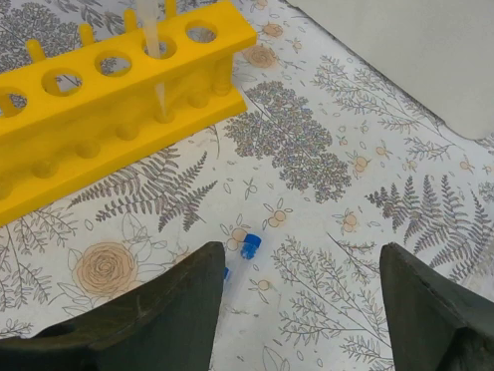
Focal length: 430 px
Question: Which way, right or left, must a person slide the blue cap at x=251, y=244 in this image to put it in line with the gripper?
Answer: right

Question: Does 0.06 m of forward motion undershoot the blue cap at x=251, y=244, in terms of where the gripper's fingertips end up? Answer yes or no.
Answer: yes

